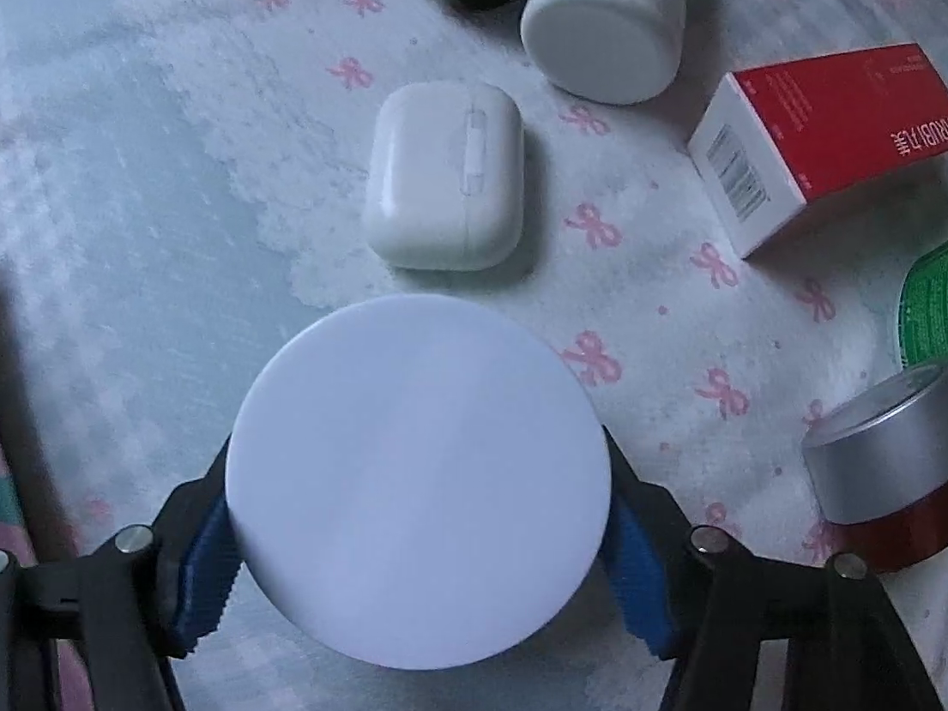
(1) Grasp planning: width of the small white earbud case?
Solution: about 4.1 centimeters
